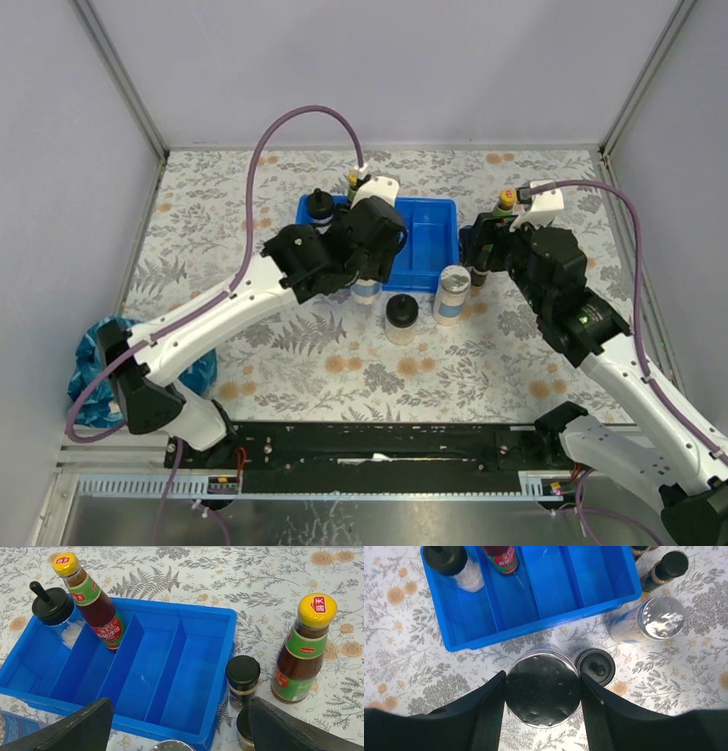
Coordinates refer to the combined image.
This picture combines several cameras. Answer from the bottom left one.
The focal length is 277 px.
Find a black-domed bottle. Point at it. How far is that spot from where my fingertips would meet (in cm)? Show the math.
Where the fingertips would meet: at (179, 703), depth: about 14.9 cm
Black-domed bottle: at (53, 608), depth: about 43.3 cm
Ahead = object depth - fingertip depth = 43.3 - 14.9 = 28.4 cm
Right of the fingertips: about -20.0 cm
Down from the fingertips: about -11.3 cm
Straight-line distance = sqrt(ahead^2 + right^2 + down^2) = sqrt(28.4^2 + (-20.0)^2 + (-11.3)^2) = 36.5 cm
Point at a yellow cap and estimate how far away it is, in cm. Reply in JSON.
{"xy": [66, 564], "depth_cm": 34.4}
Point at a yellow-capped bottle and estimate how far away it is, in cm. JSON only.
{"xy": [306, 647], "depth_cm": 28.4}
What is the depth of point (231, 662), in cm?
33.9
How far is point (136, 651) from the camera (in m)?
0.493
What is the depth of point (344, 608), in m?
0.462
